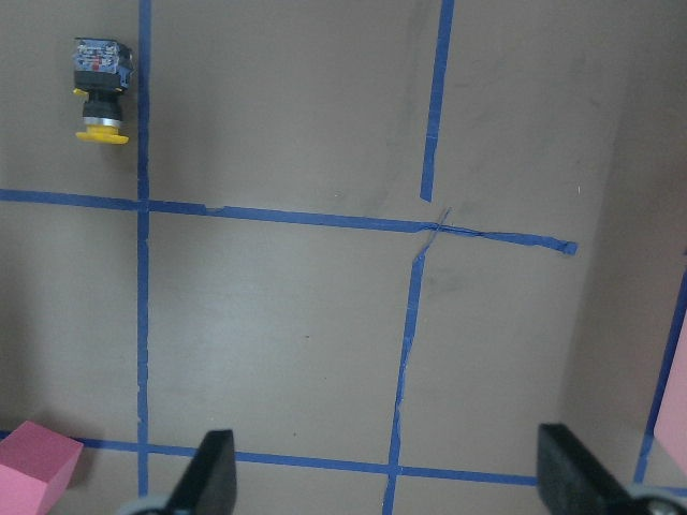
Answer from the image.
[INFO] lens-to-point (x=423, y=487) distance: 48.9 cm
[INFO] depth reading for point (x=381, y=269): 44.3 cm
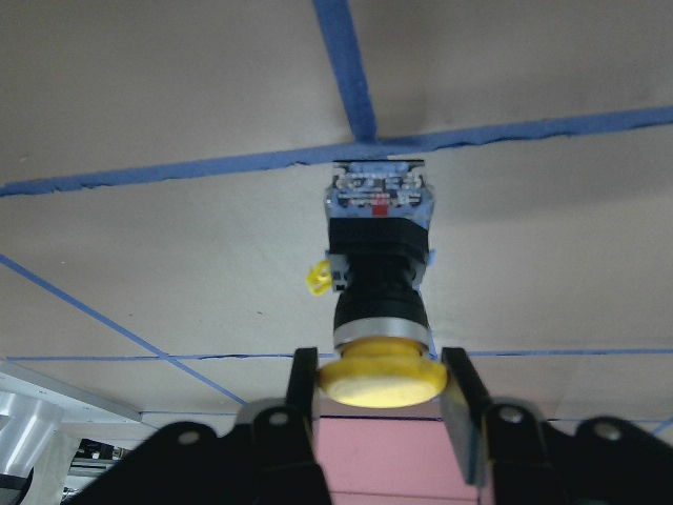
[INFO] lens-to-point (x=471, y=157) distance: 18.2 cm
[INFO] depth reading for point (x=232, y=27): 14.4 cm
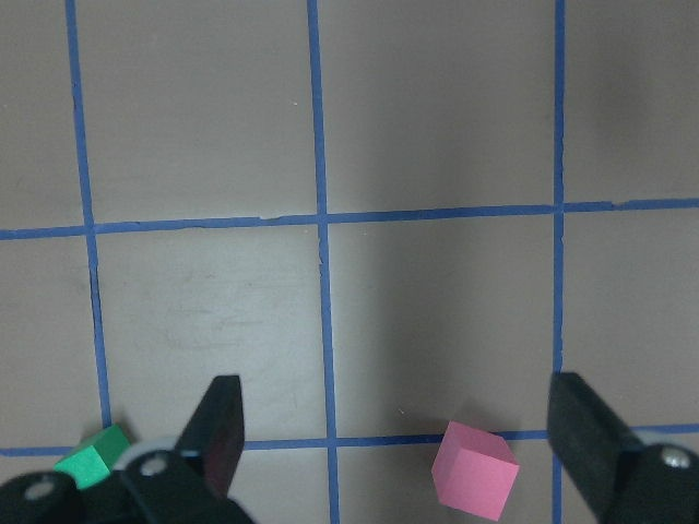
[INFO] lens-to-point (x=218, y=230) distance: 51.4 cm
[INFO] depth reading for point (x=643, y=485): 9.5 cm
